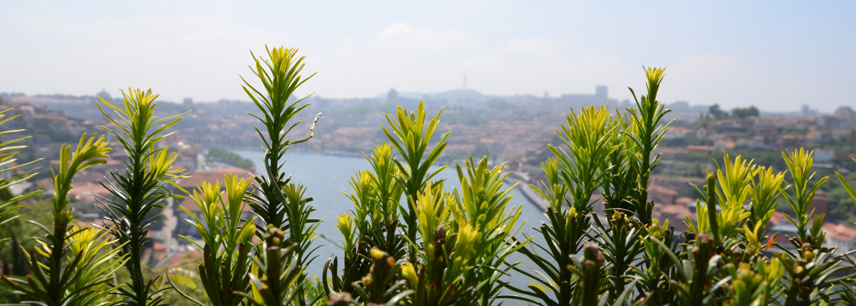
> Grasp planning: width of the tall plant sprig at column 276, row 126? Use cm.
~6.5 centimetres
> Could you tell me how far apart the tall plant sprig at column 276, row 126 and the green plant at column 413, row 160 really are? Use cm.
~15.5 centimetres
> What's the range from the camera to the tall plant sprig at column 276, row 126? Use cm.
~60.3 centimetres
